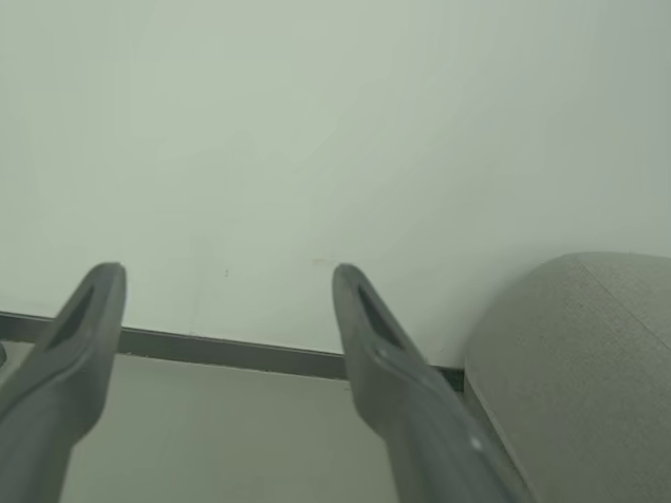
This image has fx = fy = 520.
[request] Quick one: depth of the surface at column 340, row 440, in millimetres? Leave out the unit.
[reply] 745
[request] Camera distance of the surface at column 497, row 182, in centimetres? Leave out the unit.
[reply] 70.4
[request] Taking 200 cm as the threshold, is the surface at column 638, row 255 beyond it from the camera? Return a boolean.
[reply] false
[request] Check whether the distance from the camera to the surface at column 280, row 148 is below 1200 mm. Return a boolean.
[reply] true
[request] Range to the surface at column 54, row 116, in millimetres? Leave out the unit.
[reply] 526
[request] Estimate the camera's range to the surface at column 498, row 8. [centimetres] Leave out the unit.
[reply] 58.4
